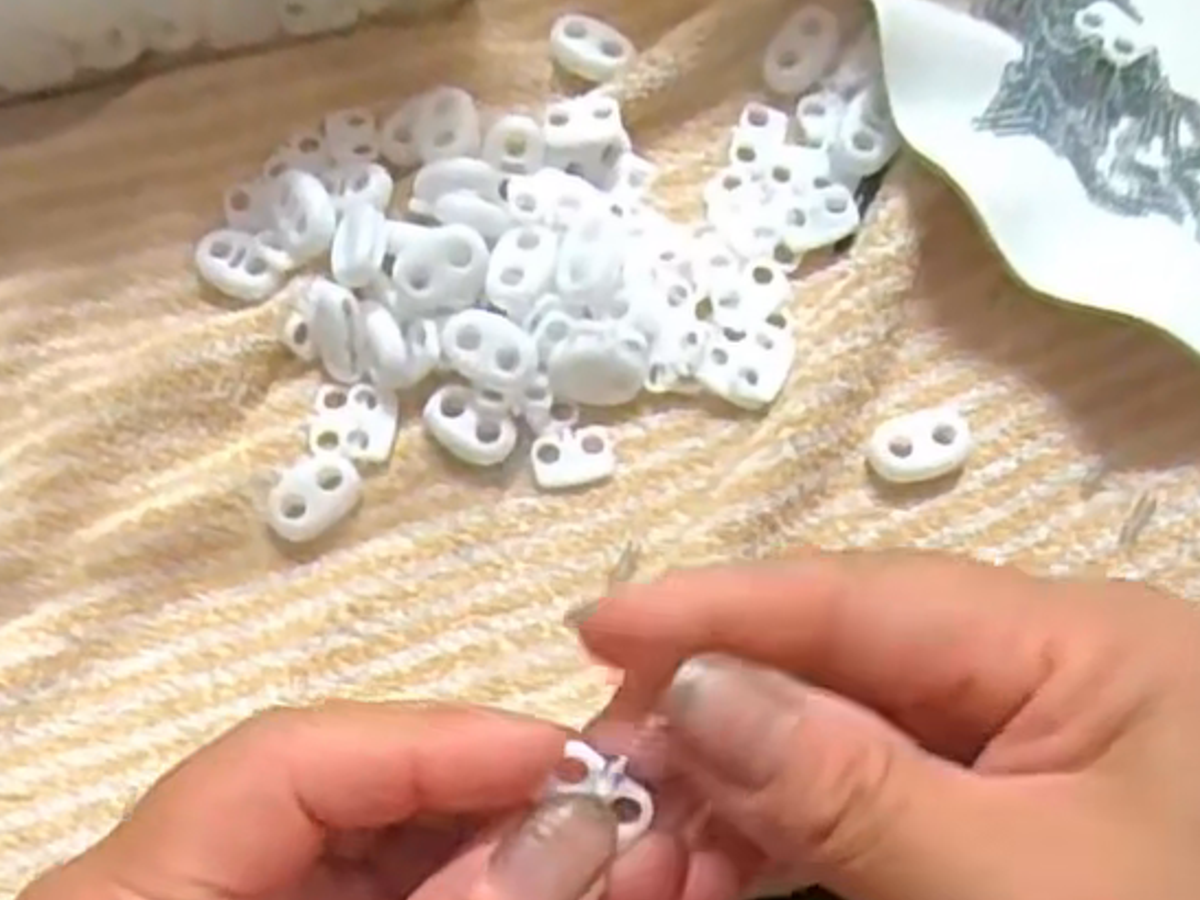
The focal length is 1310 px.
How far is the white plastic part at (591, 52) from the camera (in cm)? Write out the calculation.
Edge pixels: (549, 49), (635, 50)
Actual size ≈ 2.1 cm
Size in pixels = √((635 - 549)² + (50 - 49)²) = 86 px
Depth = focal length · actual size / size in pixels = 1310 · 2.1 / 86 = 32.0 cm
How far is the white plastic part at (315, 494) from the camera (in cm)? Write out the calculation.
Edge pixels: (266, 499), (360, 499)
Actual size ≈ 2.1 cm
Size in pixels = 360 - 266 = 94 px
Depth = focal length · actual size / size in pixels = 1310 · 2.1 / 94 = 29.3 cm
